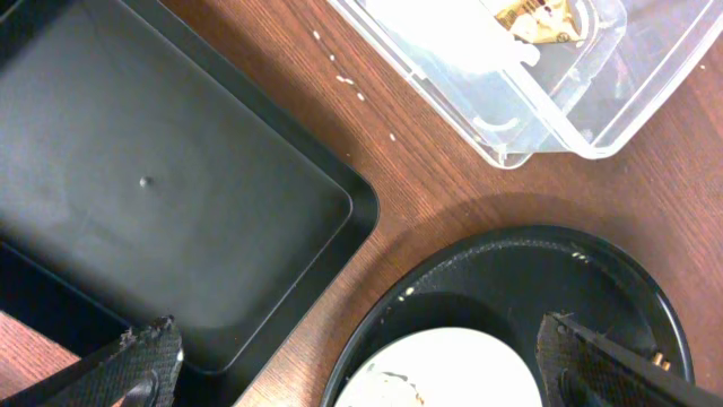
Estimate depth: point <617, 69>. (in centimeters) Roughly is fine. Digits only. 27
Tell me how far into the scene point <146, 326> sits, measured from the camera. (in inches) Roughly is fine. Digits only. 10
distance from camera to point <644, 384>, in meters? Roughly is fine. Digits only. 0.06
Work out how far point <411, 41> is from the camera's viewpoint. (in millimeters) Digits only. 277
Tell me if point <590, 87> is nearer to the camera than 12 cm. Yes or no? no
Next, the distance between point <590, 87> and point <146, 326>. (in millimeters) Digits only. 381
